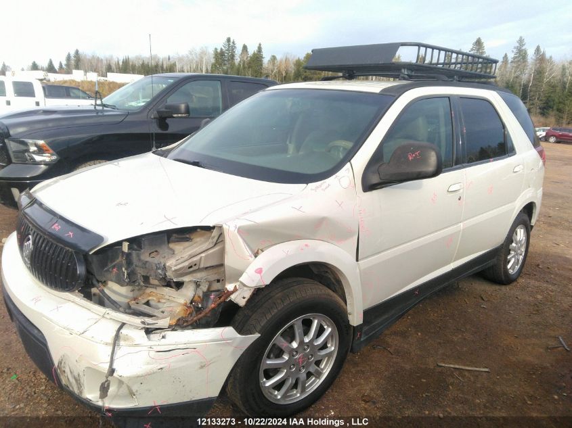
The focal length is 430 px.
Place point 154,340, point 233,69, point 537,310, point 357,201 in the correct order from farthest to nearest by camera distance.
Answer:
1. point 233,69
2. point 537,310
3. point 357,201
4. point 154,340

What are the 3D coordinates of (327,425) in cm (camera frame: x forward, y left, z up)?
(241, -23, -118)

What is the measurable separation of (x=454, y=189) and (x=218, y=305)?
1980mm

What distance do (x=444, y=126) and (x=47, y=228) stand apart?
2.70 meters

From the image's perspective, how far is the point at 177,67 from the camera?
743 cm

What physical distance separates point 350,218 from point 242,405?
44.2 inches

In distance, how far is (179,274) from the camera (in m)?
2.01

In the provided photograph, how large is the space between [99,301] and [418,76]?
2.98m

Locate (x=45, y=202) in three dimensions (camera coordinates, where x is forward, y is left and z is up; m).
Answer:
(2.44, 1.36, 0.06)

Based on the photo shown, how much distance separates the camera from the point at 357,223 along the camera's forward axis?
2439 millimetres

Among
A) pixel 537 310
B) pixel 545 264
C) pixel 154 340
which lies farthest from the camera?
pixel 545 264

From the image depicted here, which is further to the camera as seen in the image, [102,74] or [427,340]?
[102,74]

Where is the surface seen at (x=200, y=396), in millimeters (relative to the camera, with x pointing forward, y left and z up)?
(1933, 384, -817)

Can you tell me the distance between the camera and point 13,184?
13.8 ft

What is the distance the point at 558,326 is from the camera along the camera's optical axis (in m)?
3.66

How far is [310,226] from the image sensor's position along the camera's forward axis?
222 cm

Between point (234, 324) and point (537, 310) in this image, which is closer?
point (234, 324)

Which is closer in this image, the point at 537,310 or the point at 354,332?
the point at 354,332

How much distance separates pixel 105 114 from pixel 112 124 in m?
0.17

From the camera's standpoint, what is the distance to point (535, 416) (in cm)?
257

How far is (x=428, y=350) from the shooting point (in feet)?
10.4

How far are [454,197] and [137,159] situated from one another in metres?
2.35

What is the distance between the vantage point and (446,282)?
343 centimetres
